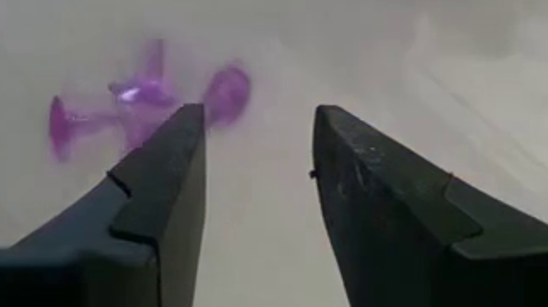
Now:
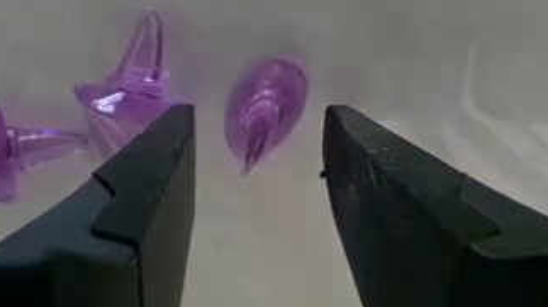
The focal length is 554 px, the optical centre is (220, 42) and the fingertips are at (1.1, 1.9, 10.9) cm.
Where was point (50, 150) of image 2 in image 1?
[92, 127]
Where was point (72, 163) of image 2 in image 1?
[106, 142]
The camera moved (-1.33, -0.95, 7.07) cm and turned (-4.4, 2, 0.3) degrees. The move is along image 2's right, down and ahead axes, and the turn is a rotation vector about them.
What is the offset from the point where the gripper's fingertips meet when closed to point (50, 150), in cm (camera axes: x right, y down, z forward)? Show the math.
Match in image 1: (92, 127)
Lens distortion: small
With the camera's turn undone = (92, 127) rotated by (4.4, -2, -0.3) degrees = (73, 85)
Parallax in y = 85 - 150 = -65 px
Pixels from centre = 85 - 42 = 43 px
Depth = (focal length · move down - pixels from centre · move ahead) / parallax = (554 · (-0.95) - 43 · 7.07) / (-65) = (-526.3 - 304.01) / (-65) = -830.31 / (-65) = 12.8 cm
Right of the camera = (x - centre x) · depth / focal length = (50 - 220) · 12.8 / 554 = -3.9 cm
Down from the camera = (y - centre y) · depth / focal length = (150 - 42) · 12.8 / 554 = 2.5 cm
Offset = (right, down, depth) - fingertips = (-3.9, 2.5, 12.8) - (1.1, 1.9, 10.9) = (-5.0, 0.6, 1.9) cm
Would closing now pinch that exact spot? no
